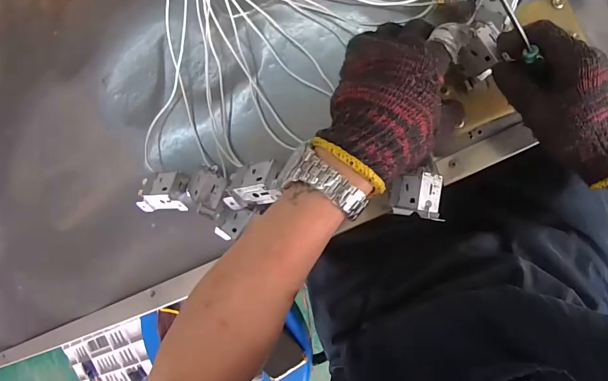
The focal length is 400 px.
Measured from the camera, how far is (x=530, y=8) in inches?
12.93

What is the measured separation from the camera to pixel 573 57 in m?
0.219

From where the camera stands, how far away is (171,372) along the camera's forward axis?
252 mm

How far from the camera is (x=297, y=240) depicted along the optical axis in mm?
260

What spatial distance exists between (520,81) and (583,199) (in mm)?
220

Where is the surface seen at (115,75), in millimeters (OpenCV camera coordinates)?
(-251, -135, 461)

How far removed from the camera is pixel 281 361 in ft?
1.923

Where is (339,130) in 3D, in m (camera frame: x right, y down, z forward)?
(0.024, -0.041, 0.270)

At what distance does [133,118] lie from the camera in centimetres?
44.7

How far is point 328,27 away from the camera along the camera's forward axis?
0.380 meters

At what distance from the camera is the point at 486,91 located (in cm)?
33.9

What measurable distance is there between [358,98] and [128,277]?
0.357 metres

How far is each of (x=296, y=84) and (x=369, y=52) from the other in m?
0.116

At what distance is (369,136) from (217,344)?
17.3cm

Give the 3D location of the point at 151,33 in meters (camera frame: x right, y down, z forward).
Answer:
(-0.199, -0.181, 0.444)

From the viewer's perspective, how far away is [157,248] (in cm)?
43.7
